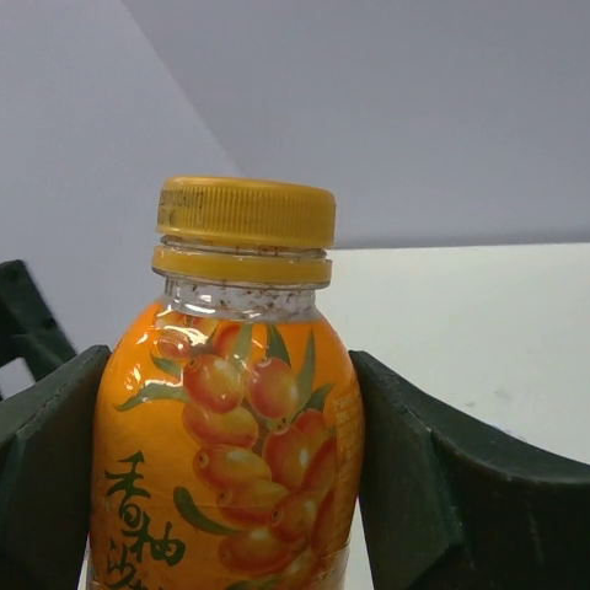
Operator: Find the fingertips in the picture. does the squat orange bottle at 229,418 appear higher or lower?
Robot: In the picture, the squat orange bottle at 229,418 appears lower than the fingertips.
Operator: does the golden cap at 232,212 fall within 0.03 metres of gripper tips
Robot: no
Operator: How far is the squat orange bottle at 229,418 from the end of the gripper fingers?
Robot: That's about 49 millimetres.
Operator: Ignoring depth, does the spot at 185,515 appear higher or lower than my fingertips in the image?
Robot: The spot at 185,515 is lower in the image.
